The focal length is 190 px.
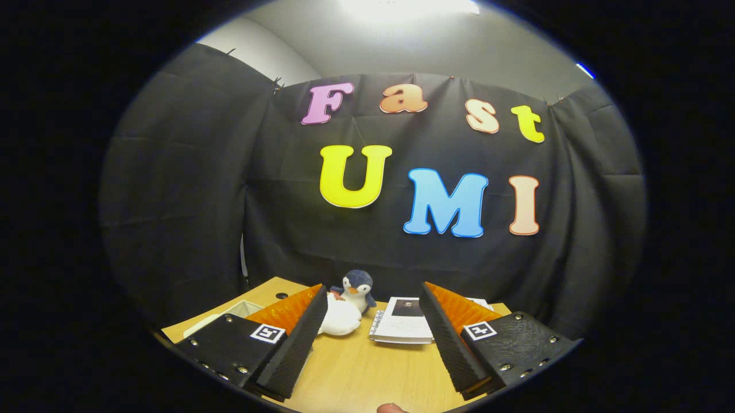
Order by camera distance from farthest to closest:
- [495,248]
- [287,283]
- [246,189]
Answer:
[246,189], [287,283], [495,248]

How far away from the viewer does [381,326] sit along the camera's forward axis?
474 mm

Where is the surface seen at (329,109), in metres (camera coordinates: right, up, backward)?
(-0.252, 0.698, -0.917)

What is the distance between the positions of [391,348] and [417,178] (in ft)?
2.518

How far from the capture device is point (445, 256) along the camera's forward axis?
76.8 centimetres

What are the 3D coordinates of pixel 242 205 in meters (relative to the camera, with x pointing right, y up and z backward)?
(-0.780, 0.056, -0.933)

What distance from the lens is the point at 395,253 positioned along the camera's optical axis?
0.814 metres

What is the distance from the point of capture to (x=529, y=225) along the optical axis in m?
0.660

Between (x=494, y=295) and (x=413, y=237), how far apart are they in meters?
0.551

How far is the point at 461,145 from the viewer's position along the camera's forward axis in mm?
757

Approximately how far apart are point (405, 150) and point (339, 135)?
354mm

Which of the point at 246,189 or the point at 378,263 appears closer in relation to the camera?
the point at 378,263

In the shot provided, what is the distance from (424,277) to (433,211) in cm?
34.4

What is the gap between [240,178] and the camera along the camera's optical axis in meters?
0.887

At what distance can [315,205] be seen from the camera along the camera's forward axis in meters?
0.890

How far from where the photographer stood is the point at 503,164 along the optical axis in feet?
2.316
